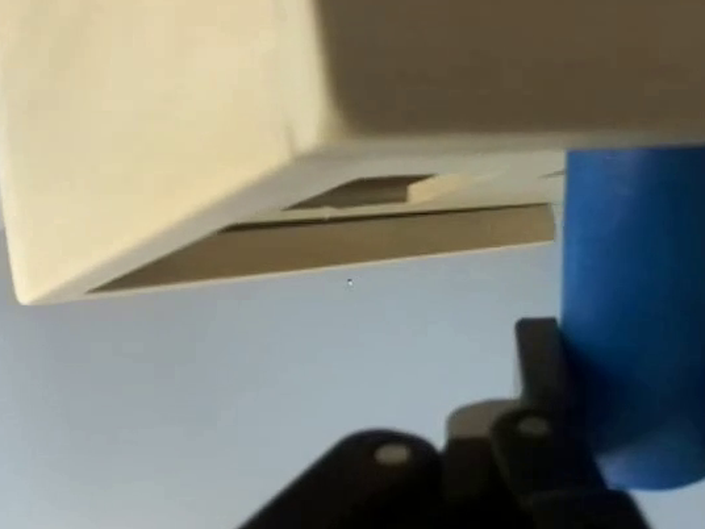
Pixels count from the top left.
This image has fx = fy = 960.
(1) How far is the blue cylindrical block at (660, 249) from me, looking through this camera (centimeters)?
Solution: ~13.6 cm
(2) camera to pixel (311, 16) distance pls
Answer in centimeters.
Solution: ~8.6 cm
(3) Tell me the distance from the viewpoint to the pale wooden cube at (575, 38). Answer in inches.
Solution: ~4.0 in
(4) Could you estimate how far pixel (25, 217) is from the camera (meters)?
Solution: ~0.190 m
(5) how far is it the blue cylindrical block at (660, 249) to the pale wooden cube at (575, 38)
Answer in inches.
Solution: ~1.8 in
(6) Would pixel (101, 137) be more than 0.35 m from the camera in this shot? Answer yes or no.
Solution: no
